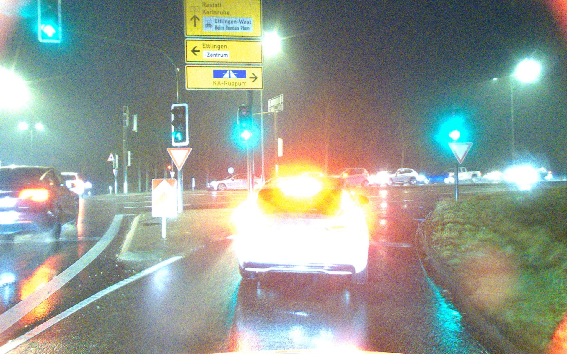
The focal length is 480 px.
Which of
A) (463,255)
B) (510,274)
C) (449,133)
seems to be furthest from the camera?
(449,133)

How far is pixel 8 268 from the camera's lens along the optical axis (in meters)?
9.18

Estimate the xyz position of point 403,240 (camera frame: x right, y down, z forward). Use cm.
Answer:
(265, 145, 1093)

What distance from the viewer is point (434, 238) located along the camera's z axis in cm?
1015

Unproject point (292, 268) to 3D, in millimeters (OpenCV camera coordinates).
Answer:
(54, 1117, 5896)

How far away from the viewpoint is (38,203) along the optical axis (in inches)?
378

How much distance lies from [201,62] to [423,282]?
35.4 ft

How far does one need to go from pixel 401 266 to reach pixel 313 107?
141ft

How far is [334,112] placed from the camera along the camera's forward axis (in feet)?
179

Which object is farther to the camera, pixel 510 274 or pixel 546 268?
pixel 546 268

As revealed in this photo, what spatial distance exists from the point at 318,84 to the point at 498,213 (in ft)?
128

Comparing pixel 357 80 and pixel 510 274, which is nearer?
pixel 510 274

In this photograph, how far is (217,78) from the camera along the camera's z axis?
15.3m

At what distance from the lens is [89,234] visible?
38.6 feet

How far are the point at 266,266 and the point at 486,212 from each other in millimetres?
10822

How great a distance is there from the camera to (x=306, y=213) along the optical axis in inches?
234

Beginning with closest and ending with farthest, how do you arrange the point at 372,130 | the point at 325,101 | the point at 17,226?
the point at 17,226, the point at 325,101, the point at 372,130

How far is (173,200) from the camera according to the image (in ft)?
32.8

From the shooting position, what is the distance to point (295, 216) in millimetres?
5958

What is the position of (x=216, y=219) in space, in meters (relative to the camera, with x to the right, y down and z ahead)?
(-2.06, 1.26, 13.71)

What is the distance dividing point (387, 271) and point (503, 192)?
54.8ft

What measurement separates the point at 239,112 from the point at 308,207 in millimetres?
32230

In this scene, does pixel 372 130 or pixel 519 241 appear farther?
pixel 372 130
